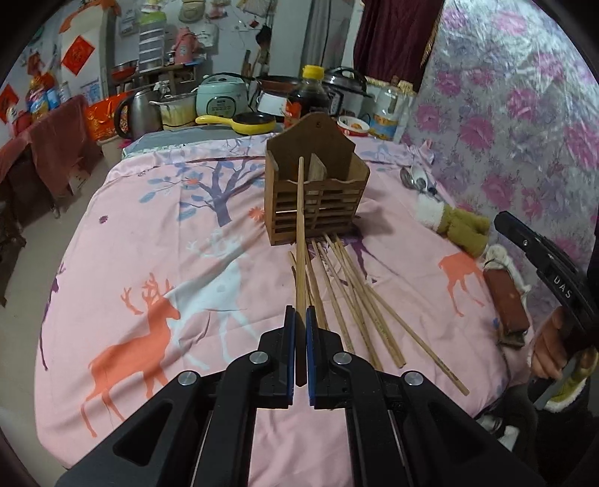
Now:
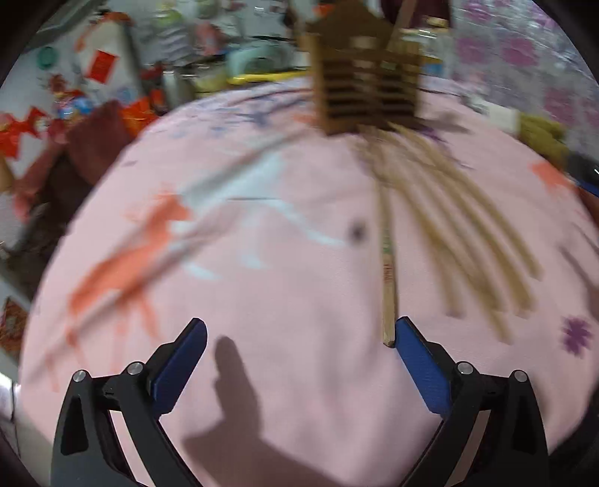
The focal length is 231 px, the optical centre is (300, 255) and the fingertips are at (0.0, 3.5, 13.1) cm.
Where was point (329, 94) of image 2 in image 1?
[277, 216]
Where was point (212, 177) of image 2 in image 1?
[190, 284]
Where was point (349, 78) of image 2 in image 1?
[295, 204]
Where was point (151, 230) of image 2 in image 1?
[152, 323]
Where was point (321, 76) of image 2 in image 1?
[273, 203]
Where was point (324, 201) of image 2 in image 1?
[267, 315]
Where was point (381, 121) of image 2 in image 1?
[318, 233]
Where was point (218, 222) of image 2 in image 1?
[201, 326]
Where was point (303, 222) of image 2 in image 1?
[254, 332]
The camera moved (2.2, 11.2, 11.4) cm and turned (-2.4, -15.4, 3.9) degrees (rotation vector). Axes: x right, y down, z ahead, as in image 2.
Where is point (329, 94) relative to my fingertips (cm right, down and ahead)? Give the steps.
Same point in image 1: (277, 216)
Lens distortion: too large to triangulate
Estimated depth: about 21.8 cm
Right of the camera: about 3.3 cm
Down from the camera: about -18.5 cm
From the fingertips = (right, down, depth) - fingertips = (3.3, -18.5, 21.8) - (0.0, 3.5, 13.1) = (3.3, -22.0, 8.7) cm
Between the fingers? no
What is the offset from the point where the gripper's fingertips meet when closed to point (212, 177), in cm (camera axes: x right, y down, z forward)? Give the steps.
Same point in image 1: (190, 284)
Lens distortion: too large to triangulate
Estimated depth: about 21.4 cm
Right of the camera: about -9.0 cm
Down from the camera: about -8.0 cm
From the fingertips = (right, down, depth) - fingertips = (-9.0, -8.0, 21.4) - (0.0, 3.5, 13.1) = (-9.0, -11.5, 8.3) cm
Between the fingers? no
